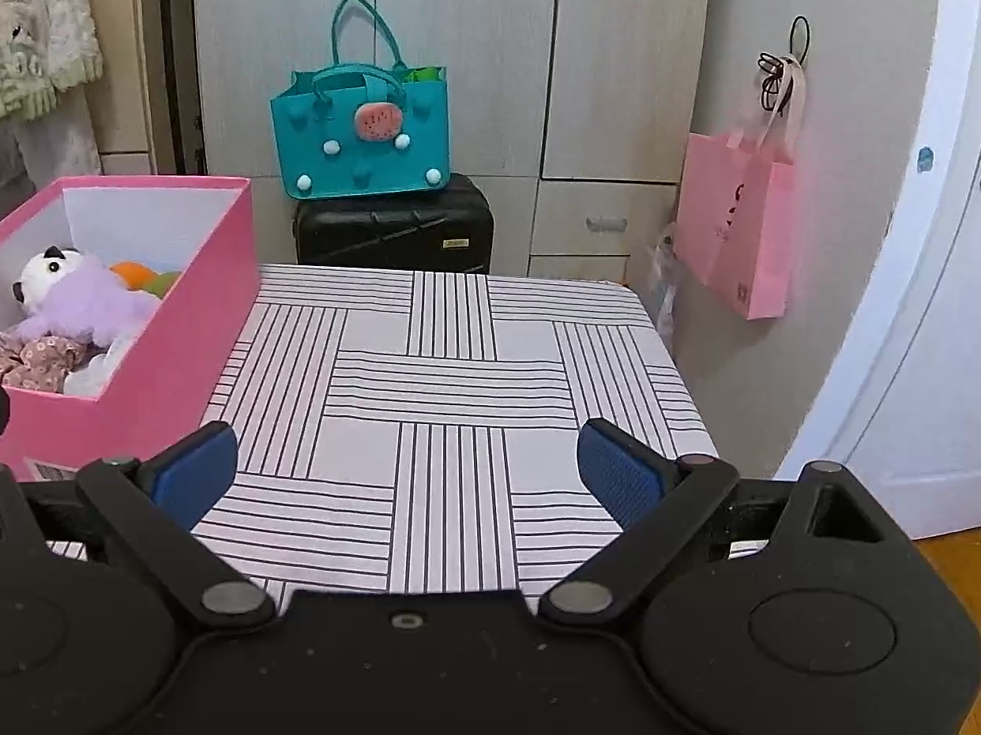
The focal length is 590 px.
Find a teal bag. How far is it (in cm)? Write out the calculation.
Pixel: (355, 129)
Endpoints: (271, 102), (446, 87)
Span in the image = sqrt((446 - 271)^2 + (102 - 87)^2) = 176 px
True span: about 29.7 cm
Distance = focal length * true span / span in the image = 590 * 29.7 / 176 = 99.6 cm
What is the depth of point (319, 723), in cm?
4.0
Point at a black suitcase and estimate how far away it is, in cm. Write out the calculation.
Pixel: (443, 229)
Endpoints: (295, 217), (493, 224)
Span in the image = sqrt((493 - 295)^2 + (224 - 217)^2) = 198 px
True span: about 35.5 cm
Distance = focal length * true span / span in the image = 590 * 35.5 / 198 = 105.8 cm
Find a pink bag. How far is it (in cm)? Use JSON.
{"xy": [732, 236], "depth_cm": 90.3}
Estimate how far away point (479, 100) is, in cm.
114.3
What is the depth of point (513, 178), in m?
1.24
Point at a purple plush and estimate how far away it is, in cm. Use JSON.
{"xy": [92, 303], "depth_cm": 38.3}
